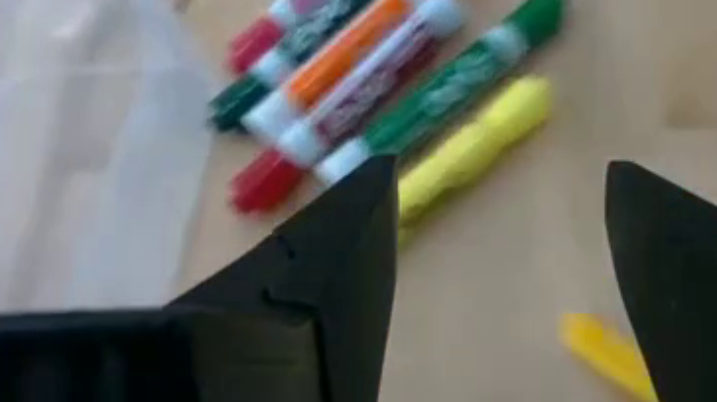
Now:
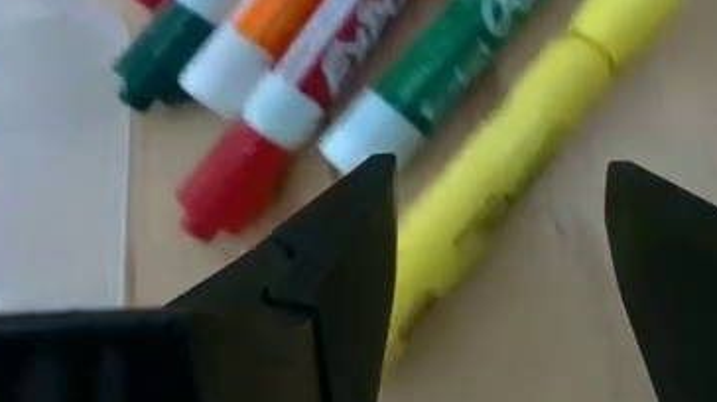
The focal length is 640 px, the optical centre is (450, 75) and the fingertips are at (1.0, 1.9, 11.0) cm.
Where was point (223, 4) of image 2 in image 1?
[282, 75]
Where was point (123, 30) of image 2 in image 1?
[218, 84]
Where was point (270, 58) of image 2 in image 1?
[301, 110]
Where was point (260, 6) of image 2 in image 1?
[303, 79]
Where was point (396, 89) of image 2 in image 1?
[370, 137]
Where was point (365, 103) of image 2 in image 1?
[352, 144]
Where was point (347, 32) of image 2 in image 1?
[349, 102]
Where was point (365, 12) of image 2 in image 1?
[361, 92]
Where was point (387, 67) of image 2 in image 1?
[369, 125]
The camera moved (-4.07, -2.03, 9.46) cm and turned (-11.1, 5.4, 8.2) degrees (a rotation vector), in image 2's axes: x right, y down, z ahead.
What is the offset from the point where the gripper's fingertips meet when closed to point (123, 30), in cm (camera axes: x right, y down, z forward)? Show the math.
In image 1: (218, 84)
Lens distortion: small
Corrected for the turn = (218, 84) rotated by (11.1, -5.4, -8.2) degrees = (139, -3)
Parallax in y = -3 - 30 = -33 px
Pixels from centre = -3 - 75 = -78 px
Depth = (focal length * move down - pixels from centre * move ahead) / parallax = (640 * (-2.03) - (-78) * 9.46) / (-33) = (-1299.2 - (-737.88)) / (-33) = -561.32 / (-33) = 17.0 cm
Right of the camera = (x - centre x) * depth / focal length = (123 - 450) * 17.0 / 640 = -8.7 cm
Down from the camera = (y - centre y) * depth / focal length = (30 - 75) * 17.0 / 640 = -1.2 cm
Offset = (right, down, depth) - fingertips = (-8.7, -1.2, 17.0) - (1.0, 1.9, 11.0) = (-9.7, -3.1, 6.0) cm
Would closing now pinch that exact spot? no
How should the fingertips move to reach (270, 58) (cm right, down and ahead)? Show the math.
In image 1: (301, 110)
Lens distortion: small
Corrected for the turn = (301, 110) rotated by (11.1, -5.4, -8.2) degrees = (233, 11)
Parallax in y = 11 - 58 = -47 px
Pixels from centre = 11 - 75 = -64 px
Depth = (focal length * move down - pixels from centre * move ahead) / parallax = (640 * (-2.03) - (-64) * 9.46) / (-47) = (-1299.2 - (-605.44)) / (-47) = -693.76 / (-47) = 14.8 cm
Right of the camera = (x - centre x) * depth / focal length = (270 - 450) * 14.8 / 640 = -4.2 cm
Down from the camera = (y - centre y) * depth / focal length = (58 - 75) * 14.8 / 640 = -0.4 cm
Offset = (right, down, depth) - fingertips = (-4.2, -0.4, 14.8) - (1.0, 1.9, 11.0) = (-5.2, -2.3, 3.8) cm
Would closing now pinch that exact spot? no
